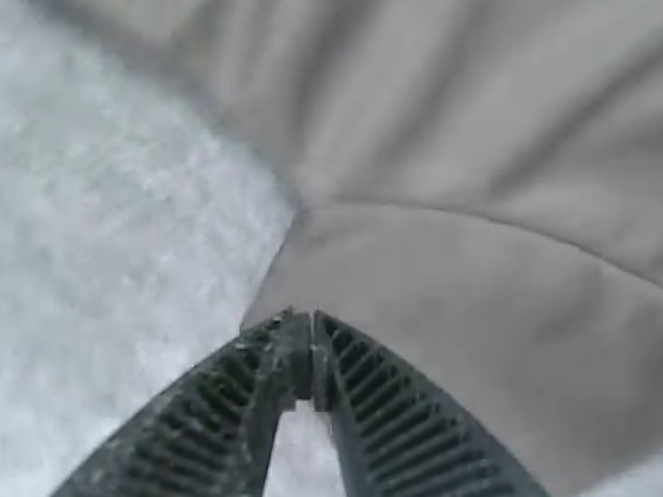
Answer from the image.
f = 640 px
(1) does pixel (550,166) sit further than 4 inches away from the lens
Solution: yes
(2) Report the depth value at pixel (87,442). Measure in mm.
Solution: 190
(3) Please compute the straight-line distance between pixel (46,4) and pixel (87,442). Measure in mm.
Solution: 120
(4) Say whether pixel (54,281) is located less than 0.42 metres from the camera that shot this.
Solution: yes
